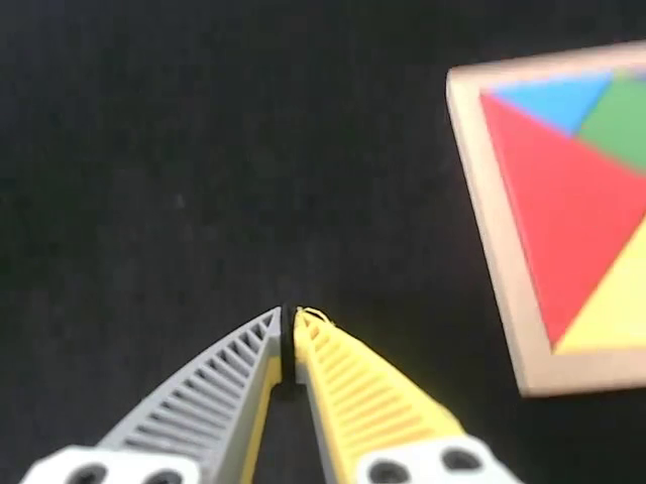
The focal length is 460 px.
Query: Estimate the distance from the camera to the surface at (245,40). Use cm. No need to be exact.
Result: 20cm
Query: Seen from the camera, which is farther off, the surface at (249,86) or the surface at (105,329)?
Result: The surface at (249,86)
Query: Which one is closer up, the surface at (380,421) or the surface at (532,41)?
Result: The surface at (380,421)
